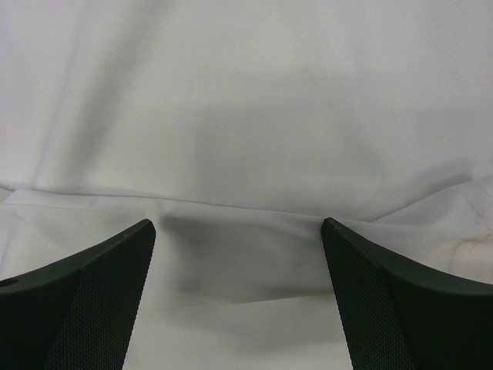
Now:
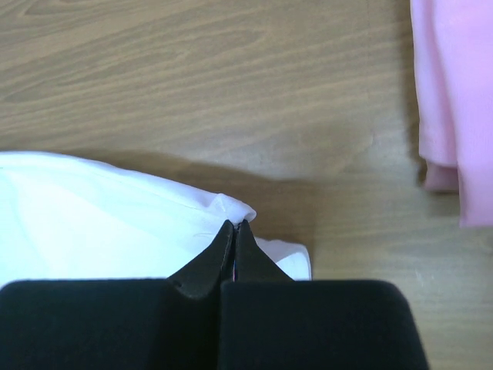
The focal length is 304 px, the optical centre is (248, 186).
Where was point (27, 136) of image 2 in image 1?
out of view
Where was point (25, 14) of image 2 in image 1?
out of view
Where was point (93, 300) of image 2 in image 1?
on the gripper
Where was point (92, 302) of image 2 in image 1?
on the gripper
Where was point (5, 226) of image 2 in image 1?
out of view
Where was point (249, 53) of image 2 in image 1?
out of view
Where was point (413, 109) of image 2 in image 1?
out of view
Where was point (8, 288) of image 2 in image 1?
on the gripper
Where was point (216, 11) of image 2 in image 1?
out of view
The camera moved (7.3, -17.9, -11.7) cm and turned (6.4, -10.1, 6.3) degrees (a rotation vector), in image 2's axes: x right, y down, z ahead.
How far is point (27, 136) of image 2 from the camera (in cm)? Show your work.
Same point in image 1: out of view, so can't triangulate
Estimated depth ≈ 30.1 cm
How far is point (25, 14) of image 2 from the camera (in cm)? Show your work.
Same point in image 1: out of view, so can't triangulate
Estimated depth ≈ 28.6 cm
